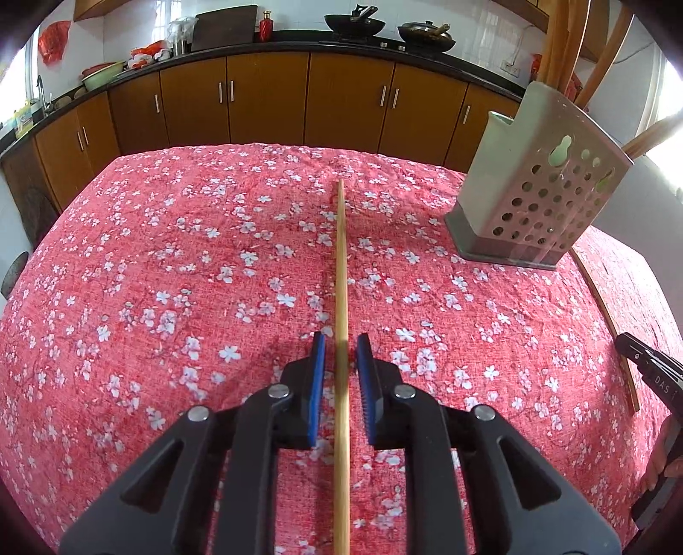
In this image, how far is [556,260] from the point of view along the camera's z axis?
0.635 feet

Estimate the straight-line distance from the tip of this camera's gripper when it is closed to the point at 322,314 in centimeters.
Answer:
2.3

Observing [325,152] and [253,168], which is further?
[325,152]

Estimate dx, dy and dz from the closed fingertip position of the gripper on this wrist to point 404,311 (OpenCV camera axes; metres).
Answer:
(0.038, -0.015, 0.021)

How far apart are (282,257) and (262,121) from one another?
122.0cm

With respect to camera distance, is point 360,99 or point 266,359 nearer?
point 266,359

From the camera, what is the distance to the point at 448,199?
0.241m

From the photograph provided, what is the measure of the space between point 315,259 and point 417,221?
97 mm

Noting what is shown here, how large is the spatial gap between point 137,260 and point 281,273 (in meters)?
0.112

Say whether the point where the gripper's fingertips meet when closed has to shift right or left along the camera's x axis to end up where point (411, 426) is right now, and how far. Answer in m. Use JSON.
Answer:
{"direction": "right", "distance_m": 0.020}

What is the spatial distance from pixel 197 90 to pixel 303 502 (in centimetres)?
143.9

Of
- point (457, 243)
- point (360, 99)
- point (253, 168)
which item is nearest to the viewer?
point (457, 243)

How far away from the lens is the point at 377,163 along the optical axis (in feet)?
0.879

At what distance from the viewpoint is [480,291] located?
6.68 inches

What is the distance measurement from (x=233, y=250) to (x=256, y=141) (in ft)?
4.089

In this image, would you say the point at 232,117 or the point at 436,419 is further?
the point at 232,117

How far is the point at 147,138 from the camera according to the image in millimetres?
1008

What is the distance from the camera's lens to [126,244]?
0.156 m

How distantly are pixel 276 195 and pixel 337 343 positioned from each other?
0.455ft

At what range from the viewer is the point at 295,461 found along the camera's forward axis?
0.306 ft

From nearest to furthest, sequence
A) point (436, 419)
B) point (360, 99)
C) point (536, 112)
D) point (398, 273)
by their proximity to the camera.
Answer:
point (436, 419) → point (536, 112) → point (398, 273) → point (360, 99)

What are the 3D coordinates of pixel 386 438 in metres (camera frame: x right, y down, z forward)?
(0.013, 0.047, 0.066)

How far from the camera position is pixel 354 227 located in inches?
7.63

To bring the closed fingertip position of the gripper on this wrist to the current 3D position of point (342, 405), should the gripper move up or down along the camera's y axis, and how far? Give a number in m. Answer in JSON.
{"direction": "down", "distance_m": 0.023}

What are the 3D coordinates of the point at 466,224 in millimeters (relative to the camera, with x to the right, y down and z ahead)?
(99, -43, 186)

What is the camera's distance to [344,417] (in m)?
0.107

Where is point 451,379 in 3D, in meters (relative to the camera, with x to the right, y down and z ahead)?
(0.060, 0.055, 0.126)
